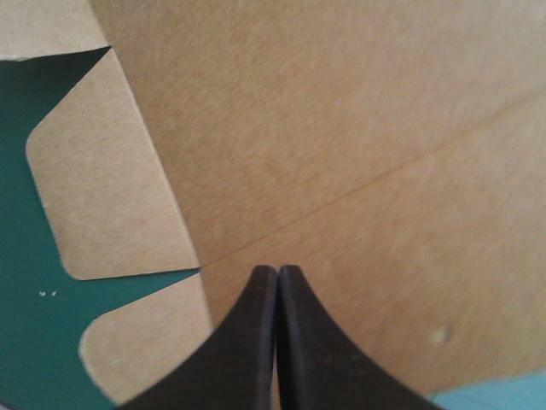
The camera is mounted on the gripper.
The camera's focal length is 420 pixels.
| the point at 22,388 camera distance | 29.0 centimeters |
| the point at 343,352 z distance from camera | 7.7 centimeters |
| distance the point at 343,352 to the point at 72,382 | 27.6 centimeters |
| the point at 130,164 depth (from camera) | 31.9 centimeters |
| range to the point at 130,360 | 28.6 centimeters |
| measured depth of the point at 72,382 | 28.7 centimeters |
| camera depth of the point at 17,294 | 30.9 centimeters |
